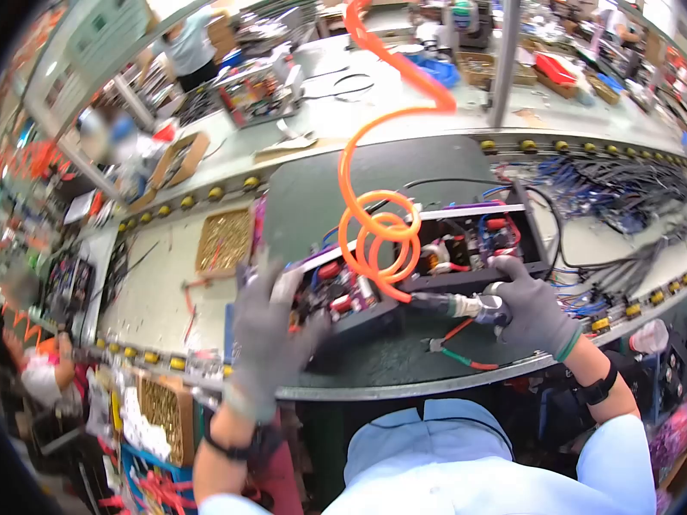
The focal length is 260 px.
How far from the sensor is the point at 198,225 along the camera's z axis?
861 millimetres

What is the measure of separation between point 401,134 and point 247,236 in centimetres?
52.6

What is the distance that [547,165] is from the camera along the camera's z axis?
22.73 inches

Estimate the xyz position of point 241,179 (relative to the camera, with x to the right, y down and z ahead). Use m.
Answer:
(-0.337, -0.251, 0.786)

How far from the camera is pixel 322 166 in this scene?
0.688 m

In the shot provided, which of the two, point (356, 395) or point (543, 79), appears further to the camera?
point (543, 79)

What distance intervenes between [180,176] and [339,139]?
1.989ft

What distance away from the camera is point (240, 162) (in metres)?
0.783

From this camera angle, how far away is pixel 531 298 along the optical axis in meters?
0.263

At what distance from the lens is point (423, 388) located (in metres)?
0.414

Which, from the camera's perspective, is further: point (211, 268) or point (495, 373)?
point (211, 268)

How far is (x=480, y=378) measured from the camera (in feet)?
1.298

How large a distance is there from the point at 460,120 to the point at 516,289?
61.2 centimetres

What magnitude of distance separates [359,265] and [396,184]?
0.371 metres

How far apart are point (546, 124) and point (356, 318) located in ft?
2.789

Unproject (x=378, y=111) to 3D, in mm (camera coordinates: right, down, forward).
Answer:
(113, -496, 787)

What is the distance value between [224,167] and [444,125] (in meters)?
0.728

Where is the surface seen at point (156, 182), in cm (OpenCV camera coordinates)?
(-80.2, -30.8, 87.9)

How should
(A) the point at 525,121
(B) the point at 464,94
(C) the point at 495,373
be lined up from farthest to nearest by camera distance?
(B) the point at 464,94
(A) the point at 525,121
(C) the point at 495,373

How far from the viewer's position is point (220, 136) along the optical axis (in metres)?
0.899

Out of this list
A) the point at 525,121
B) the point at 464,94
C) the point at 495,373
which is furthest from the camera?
the point at 464,94

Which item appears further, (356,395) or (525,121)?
(525,121)

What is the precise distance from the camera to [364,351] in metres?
0.464
